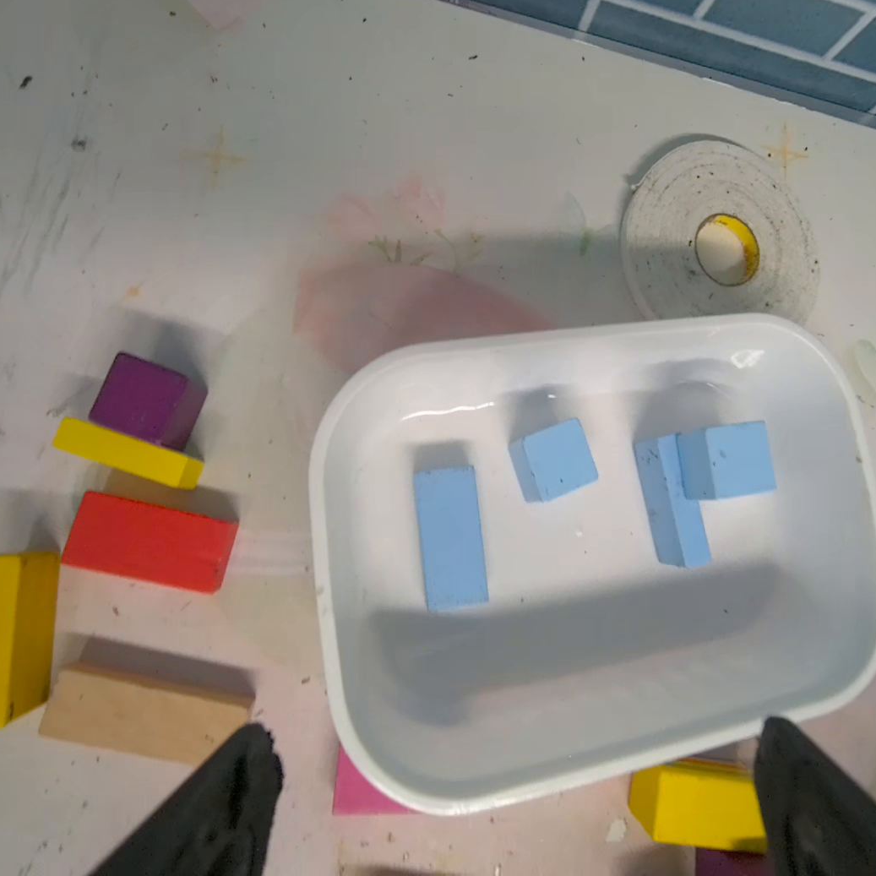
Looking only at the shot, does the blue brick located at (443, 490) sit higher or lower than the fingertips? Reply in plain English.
The blue brick located at (443, 490) is higher in the shot.
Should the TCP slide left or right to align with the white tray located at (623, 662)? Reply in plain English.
Compared with the jaws, the white tray located at (623, 662) is off to the right.
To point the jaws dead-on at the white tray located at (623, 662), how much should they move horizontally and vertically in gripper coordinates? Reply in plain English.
The sideways and vertical offset from the gripper's axis to the white tray located at (623, 662) is 5.6 cm right and 14.8 cm down.
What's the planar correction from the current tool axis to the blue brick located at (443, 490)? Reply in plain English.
The in-plane displacement from the gripper axis to the blue brick located at (443, 490) amounts to 3.2 cm left and 6.5 cm down.
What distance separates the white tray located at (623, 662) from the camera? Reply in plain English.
The white tray located at (623, 662) is at a depth of 28.4 cm.
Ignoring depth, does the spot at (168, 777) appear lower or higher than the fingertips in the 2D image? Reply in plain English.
In the 2D image, the spot at (168, 777) appears lower than the fingertips.
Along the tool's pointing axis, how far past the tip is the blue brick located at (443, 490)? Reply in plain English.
Along where the gripper points, the separation between its tips and the blue brick located at (443, 490) is 15.7 cm.
